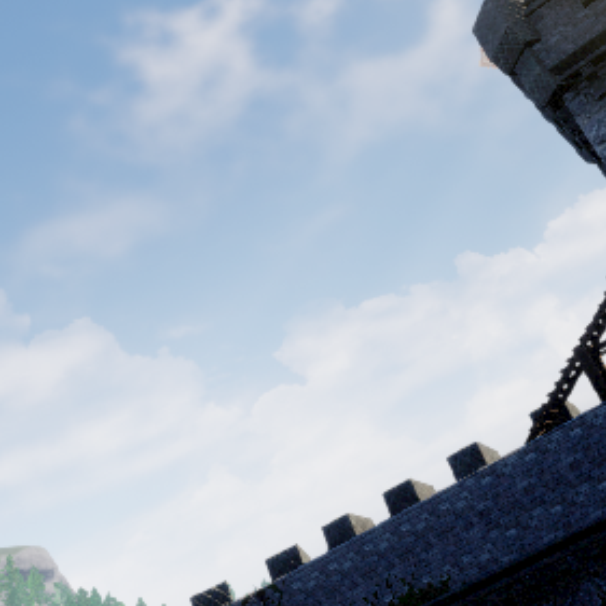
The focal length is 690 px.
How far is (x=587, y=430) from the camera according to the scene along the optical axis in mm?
18557

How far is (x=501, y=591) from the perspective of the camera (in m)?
19.9

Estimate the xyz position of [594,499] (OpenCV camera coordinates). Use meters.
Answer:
(7.90, 5.22, 18.39)

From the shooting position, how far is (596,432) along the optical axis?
725 inches

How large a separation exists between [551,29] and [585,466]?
11795mm

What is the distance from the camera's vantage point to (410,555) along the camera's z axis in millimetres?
21494

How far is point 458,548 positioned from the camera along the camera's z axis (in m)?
20.6

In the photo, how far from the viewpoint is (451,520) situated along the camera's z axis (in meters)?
20.8

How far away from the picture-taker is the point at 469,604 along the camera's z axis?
2050cm

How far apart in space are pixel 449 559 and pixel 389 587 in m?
2.20

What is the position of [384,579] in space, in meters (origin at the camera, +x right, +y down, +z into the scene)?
(2.68, 8.05, 21.96)

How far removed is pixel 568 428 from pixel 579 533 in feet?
8.85

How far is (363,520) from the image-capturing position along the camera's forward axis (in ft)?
92.9

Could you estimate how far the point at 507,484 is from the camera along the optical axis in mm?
19835

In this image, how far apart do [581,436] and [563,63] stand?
10123 mm

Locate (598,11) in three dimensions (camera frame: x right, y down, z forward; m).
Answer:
(7.36, -7.27, 15.42)

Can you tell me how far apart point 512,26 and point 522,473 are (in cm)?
1232

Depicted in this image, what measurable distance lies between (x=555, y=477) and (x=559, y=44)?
463 inches
